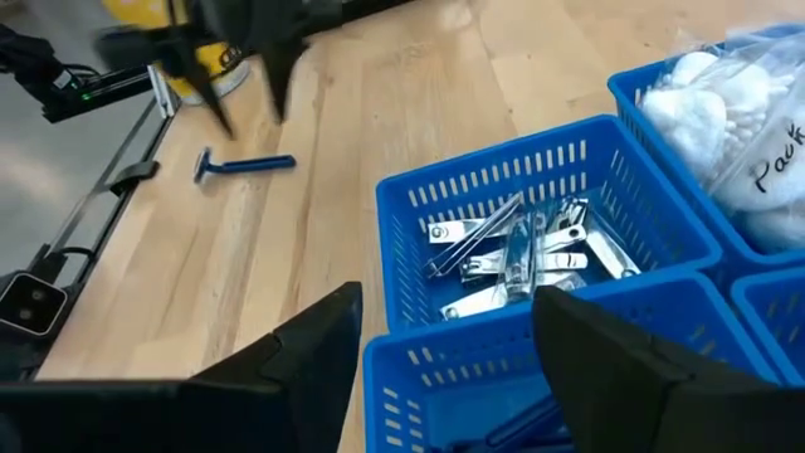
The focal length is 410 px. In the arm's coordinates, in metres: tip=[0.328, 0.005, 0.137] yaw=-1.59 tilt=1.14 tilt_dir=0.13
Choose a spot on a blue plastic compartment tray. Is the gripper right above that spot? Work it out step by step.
Blue plastic compartment tray: at (585, 157)
Where the gripper would land: (501, 428)
Gap right in the image ~ 0.079 m
Gap up in the image ~ 0.148 m
Image right, in the arm's axes = (cos(yaw), sin(yaw)) = (cos(-1.59), sin(-1.59)) = (-0.019, -1.000)
Image up, in the arm's axes = (-sin(yaw), cos(yaw)) = (1.000, -0.019)
Move = gap right * image right + gap up * image up = 0.079 * (-0.019, -1.000) + 0.148 * (1.000, -0.019) = (0.146, -0.082) m
Goal = tip + move = (0.328, 0.005) + (0.146, -0.082) = (0.474, -0.077) m
Length of the move = sqrt(0.146**2 + (-0.082)**2) = 0.167 m
Lined up (within 0.02 m)? 0.167 >= 0.02, so no
